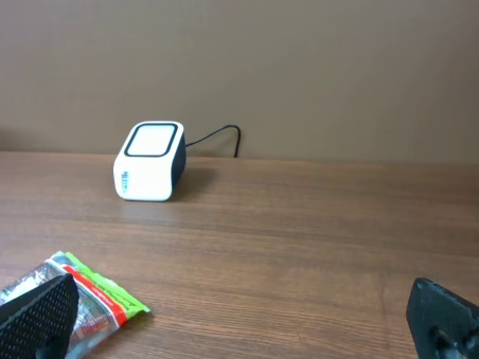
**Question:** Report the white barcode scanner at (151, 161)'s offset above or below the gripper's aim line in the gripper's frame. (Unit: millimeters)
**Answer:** down by 128

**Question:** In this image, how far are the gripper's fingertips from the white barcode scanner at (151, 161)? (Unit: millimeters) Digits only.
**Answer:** 426

